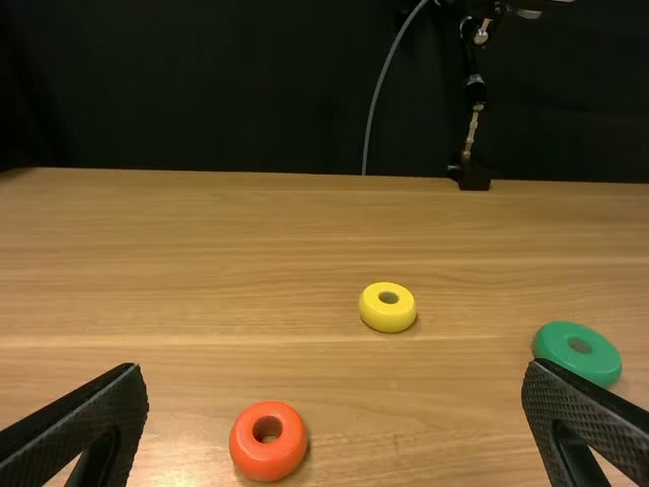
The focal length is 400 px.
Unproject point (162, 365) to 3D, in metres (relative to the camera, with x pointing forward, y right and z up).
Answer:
(0.278, -0.116, -0.087)

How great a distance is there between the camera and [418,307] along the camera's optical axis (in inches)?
13.71

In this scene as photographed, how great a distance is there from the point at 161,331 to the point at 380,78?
20.03 inches

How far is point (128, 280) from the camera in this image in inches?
14.08

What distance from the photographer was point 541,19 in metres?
0.632

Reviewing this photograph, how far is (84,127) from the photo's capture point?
25.52 inches

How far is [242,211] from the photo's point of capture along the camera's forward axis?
49.0 cm

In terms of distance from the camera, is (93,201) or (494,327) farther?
(93,201)

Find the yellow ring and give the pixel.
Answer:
(375, 316)

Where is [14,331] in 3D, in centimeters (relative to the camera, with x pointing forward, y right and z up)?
(29.7, -23.7, -6.8)

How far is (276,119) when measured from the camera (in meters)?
0.669

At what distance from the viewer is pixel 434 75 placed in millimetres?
644

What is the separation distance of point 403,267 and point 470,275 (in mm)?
67

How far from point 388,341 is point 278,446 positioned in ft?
0.424

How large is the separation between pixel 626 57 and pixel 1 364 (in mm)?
917

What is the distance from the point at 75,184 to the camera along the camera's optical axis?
0.529 meters

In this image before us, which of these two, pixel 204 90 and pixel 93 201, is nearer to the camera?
pixel 93 201

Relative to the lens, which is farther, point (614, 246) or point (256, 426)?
point (614, 246)
